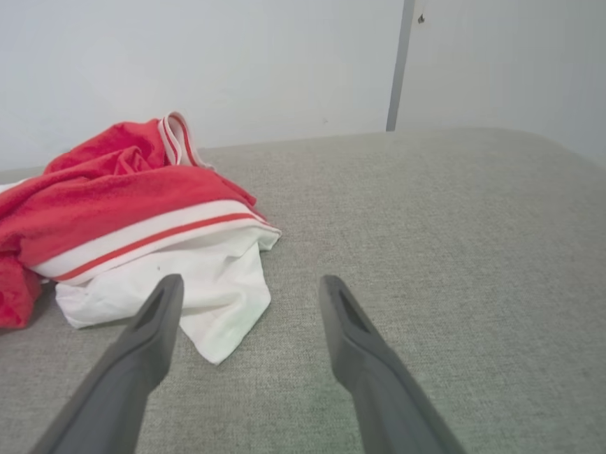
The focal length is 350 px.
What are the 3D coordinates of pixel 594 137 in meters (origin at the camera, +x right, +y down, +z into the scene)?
(0.559, -0.172, 0.735)

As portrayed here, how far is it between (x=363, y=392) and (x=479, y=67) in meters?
0.648

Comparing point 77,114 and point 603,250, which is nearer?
point 603,250

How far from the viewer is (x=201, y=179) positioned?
0.636ft

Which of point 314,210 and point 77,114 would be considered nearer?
point 314,210

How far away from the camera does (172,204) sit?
0.591 feet

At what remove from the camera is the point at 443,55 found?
56.3cm

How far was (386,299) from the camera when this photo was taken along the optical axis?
0.197m

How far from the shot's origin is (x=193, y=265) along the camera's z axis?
180 millimetres

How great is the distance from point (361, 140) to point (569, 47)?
19.23 inches

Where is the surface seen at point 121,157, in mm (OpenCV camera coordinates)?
(-111, -43, 200)

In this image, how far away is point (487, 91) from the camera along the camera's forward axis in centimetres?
62.0

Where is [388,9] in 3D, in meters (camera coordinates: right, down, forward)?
(0.115, -0.294, 0.482)

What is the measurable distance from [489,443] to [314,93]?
1.568 feet

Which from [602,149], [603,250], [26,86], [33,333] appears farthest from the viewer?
[602,149]

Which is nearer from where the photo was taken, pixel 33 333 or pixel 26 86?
pixel 33 333

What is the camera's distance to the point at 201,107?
50.0cm

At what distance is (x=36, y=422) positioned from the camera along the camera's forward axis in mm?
135

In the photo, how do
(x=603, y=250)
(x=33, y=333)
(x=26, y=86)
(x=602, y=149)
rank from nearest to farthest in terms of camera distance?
(x=33, y=333)
(x=603, y=250)
(x=26, y=86)
(x=602, y=149)

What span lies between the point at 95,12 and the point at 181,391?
475mm

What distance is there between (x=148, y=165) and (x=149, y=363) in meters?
0.167

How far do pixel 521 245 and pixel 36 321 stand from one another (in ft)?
0.970

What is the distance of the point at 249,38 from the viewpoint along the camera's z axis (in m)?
0.459
